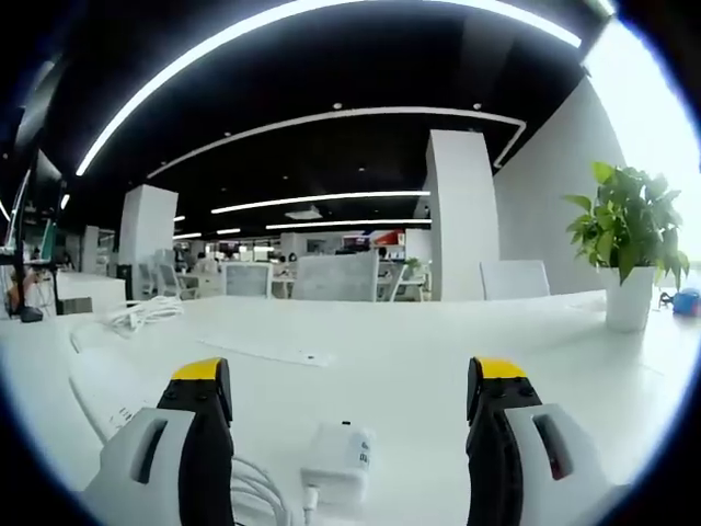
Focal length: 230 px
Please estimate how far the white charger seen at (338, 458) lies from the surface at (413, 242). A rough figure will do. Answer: 172 in
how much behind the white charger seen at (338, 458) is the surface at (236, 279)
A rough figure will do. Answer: 66 in
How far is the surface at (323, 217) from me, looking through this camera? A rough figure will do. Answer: 183 in
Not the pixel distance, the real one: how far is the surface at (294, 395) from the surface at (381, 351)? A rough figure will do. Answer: 7 in
